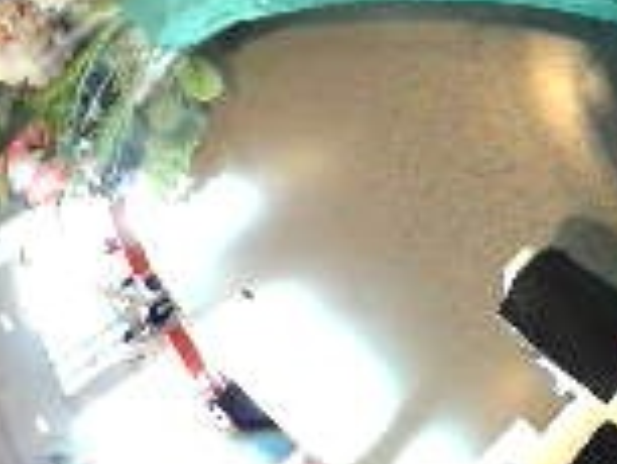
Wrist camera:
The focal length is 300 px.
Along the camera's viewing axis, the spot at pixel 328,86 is 103 millimetres out.
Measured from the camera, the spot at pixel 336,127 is 106 millimetres away.
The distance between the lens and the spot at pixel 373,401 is 160 millimetres.
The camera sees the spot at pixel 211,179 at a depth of 206 millimetres.
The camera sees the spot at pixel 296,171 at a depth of 133 millimetres.
